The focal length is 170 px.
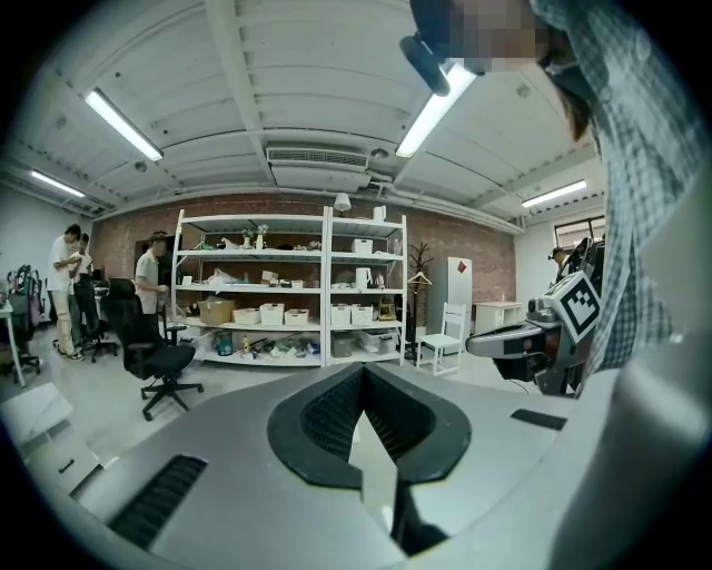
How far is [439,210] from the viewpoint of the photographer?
2.840m

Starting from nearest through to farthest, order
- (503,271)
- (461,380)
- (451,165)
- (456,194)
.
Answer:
(461,380) → (451,165) → (456,194) → (503,271)

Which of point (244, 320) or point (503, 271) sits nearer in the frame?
point (244, 320)

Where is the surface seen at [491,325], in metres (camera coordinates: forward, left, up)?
(2.676, -2.497, -0.811)

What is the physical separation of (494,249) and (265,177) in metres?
5.061

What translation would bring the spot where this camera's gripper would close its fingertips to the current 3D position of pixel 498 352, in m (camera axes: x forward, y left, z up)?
(0.069, -0.179, -0.040)

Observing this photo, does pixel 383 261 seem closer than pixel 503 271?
Yes

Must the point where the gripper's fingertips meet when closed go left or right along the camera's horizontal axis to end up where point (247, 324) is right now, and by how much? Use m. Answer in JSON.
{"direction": "left", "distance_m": 1.263}

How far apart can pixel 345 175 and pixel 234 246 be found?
1731 millimetres

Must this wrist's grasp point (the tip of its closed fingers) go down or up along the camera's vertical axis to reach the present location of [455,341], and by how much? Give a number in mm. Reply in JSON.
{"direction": "down", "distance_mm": 644}

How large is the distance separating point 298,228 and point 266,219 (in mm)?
522

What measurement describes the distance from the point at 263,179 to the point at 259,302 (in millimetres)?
2046

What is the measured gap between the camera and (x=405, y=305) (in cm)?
208.0

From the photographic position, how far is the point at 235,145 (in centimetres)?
152.8

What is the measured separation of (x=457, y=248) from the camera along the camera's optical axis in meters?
3.111

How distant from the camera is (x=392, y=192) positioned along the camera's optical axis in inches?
94.00

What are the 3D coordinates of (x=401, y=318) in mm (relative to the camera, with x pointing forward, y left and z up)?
(2322, -586, -510)

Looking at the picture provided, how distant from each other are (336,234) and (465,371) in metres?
2.640

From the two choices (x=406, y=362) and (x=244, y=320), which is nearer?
(x=244, y=320)

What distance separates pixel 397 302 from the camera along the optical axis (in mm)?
2400

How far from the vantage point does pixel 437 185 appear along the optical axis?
104.46 inches

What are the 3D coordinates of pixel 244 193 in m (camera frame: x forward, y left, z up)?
(2.220, 1.873, 1.461)

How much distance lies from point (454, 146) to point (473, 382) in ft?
9.587

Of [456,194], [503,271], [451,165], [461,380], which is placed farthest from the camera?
[503,271]

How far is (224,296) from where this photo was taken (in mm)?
2119

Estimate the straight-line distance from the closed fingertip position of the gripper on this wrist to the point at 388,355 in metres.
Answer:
2.156

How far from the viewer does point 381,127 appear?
1528 millimetres
